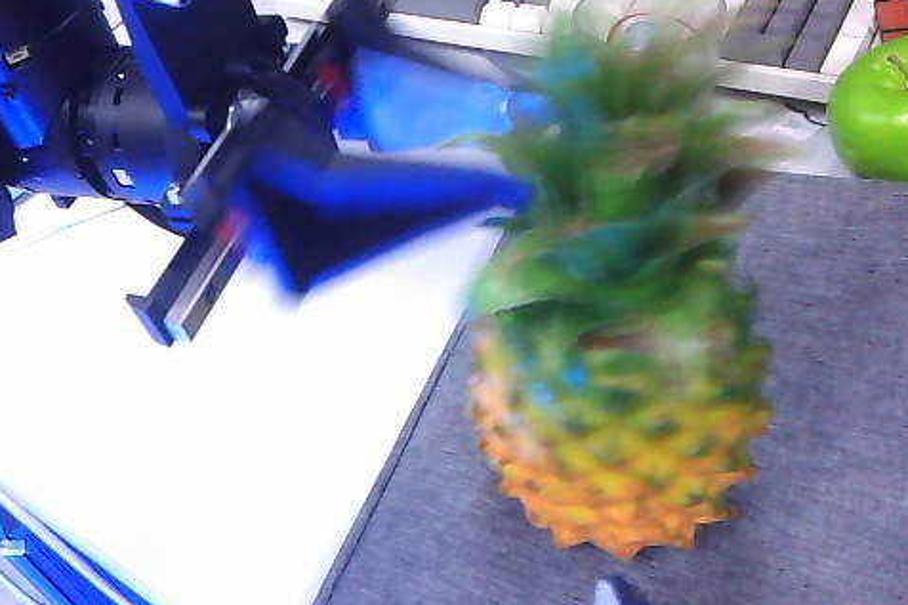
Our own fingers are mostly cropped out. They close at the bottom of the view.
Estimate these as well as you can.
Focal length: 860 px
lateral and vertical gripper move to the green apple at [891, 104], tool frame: Right by 27.0 cm, then down by 7.9 cm
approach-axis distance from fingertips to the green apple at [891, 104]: 34.6 cm
